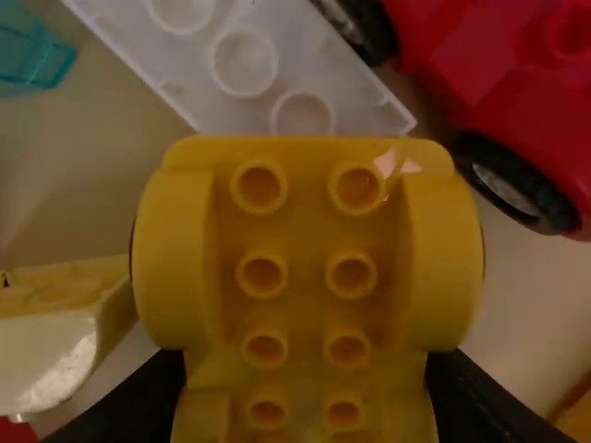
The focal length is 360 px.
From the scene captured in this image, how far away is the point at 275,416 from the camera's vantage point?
7.5 cm

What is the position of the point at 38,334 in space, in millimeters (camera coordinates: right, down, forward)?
(-46, 19, 61)

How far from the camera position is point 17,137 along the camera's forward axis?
87mm

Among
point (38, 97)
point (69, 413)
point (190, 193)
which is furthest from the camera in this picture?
point (69, 413)

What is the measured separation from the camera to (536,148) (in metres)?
0.06

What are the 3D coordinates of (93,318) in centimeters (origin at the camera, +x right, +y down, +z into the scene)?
(-3.6, 1.6, 6.2)

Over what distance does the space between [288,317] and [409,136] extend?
50 millimetres

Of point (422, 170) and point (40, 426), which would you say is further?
point (40, 426)

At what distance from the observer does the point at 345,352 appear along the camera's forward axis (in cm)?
7.0

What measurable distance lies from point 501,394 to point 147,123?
0.305 feet

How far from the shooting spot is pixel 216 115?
0.07 metres

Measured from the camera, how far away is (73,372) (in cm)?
6.3

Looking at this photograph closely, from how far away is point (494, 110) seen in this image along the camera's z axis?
6.3cm

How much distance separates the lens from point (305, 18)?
6.8cm

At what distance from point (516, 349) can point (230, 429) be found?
7.8 centimetres

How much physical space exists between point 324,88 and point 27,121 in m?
0.07

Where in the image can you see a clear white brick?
(254,65)

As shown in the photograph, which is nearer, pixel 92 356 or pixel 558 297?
pixel 92 356
